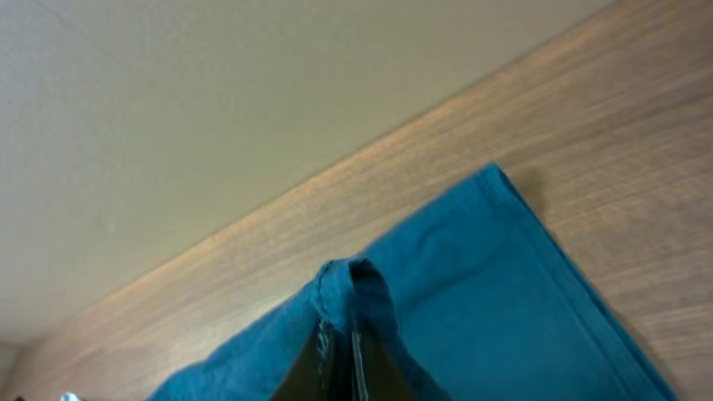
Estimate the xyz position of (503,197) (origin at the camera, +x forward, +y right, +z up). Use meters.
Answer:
(0.275, 0.109, 0.003)

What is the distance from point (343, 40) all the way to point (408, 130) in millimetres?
116

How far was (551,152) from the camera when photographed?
0.278m

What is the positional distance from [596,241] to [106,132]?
0.419 meters

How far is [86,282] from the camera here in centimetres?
57.5

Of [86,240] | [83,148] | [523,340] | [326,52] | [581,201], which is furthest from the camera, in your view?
[86,240]

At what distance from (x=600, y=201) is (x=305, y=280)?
0.254 m

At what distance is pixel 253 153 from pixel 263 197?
7.4 centimetres

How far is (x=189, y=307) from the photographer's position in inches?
18.10

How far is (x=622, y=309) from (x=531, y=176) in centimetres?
10.7

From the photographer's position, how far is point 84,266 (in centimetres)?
53.4

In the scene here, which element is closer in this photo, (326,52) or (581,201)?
(581,201)

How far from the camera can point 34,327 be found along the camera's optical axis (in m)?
0.689

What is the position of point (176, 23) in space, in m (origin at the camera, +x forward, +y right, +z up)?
(0.275, -0.137, 0.135)

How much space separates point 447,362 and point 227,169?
0.298 meters

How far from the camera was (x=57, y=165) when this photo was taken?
374 mm

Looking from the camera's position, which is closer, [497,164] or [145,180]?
[497,164]

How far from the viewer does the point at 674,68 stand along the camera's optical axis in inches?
10.00

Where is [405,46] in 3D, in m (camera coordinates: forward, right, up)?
(0.311, 0.042, 0.131)

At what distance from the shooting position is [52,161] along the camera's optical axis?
1.211ft

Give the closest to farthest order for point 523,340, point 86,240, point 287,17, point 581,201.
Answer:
point 523,340 → point 581,201 → point 287,17 → point 86,240

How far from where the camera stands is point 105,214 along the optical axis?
1.458 feet

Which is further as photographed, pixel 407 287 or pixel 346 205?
pixel 346 205
